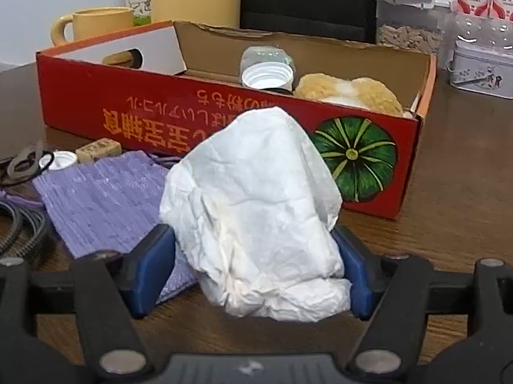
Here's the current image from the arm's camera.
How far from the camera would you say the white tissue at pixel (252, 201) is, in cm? 12.8
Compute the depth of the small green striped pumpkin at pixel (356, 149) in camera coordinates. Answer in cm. 25.8
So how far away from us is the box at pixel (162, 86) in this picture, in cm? 30.2
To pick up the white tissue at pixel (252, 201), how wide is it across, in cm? 5.1
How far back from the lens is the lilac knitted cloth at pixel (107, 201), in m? 0.264
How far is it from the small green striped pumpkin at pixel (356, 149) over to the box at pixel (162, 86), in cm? 14.1
